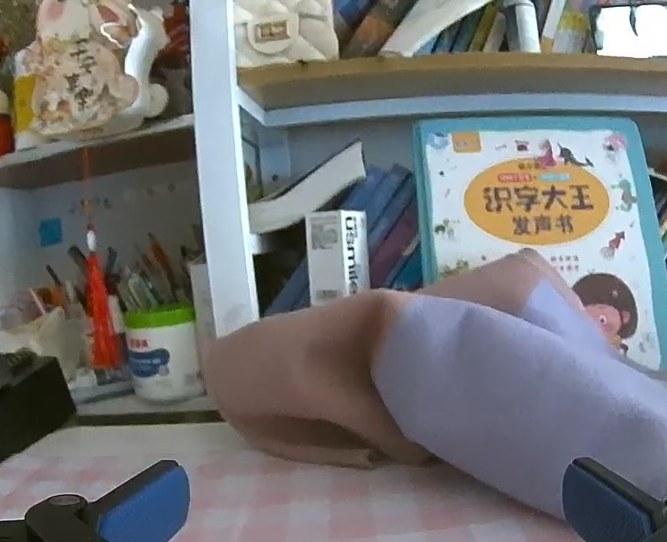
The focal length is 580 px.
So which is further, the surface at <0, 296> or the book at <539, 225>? the surface at <0, 296>
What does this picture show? It shows a robot gripper's view of a crumpled pink and lavender cloth on a checked tablecloth, in front of cluttered shelves of books and other items.
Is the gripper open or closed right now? It's open.
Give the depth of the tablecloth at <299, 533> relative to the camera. 299 mm
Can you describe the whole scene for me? A piece of fabric in dusty pink and lavender lies bunched up on a pink and white checked tablecloth. Behind it are white-framed shelves holding books, a large children's book with Chinese writing on its cover, a small white box and a container with a green rim. A cat-like figurine and a red tassel can be seen on the left, and two blue-padded gripper fingers show at the bottom corners.
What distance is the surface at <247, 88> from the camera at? 546 mm
